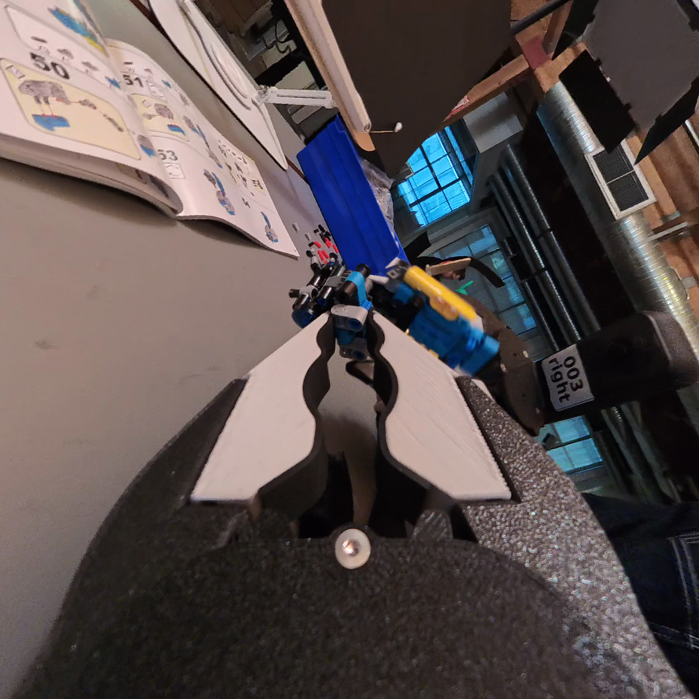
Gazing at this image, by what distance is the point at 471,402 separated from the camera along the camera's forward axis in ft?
0.28

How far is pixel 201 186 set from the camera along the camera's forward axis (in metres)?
0.22

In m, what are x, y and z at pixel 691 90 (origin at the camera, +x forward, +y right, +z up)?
(0.524, 0.594, 0.451)

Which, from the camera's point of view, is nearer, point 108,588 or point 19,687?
point 108,588

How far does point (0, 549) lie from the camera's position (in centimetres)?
8.5

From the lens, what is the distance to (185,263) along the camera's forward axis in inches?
7.64

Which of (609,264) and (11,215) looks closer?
(11,215)

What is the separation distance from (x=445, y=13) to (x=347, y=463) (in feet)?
1.84

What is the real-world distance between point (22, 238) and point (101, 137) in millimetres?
60

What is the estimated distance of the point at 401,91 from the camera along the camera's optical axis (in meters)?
0.44

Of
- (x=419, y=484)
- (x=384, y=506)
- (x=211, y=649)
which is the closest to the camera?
(x=211, y=649)

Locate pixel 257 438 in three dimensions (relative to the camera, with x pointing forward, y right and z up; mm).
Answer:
(76, -22, -21)

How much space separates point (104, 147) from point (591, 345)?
0.28 m

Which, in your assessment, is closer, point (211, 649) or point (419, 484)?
point (211, 649)

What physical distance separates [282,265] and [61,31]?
202 mm

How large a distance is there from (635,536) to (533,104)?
19.001 feet

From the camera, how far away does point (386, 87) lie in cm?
42.0

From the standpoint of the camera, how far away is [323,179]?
583 mm

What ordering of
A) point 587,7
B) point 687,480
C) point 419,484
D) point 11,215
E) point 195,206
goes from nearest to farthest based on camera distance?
point 419,484
point 11,215
point 195,206
point 587,7
point 687,480

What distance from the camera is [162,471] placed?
0.07 meters

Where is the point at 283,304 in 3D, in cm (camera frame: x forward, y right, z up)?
(29.2, -6.1, 4.3)

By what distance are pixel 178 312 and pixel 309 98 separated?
0.43 m

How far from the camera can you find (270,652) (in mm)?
42
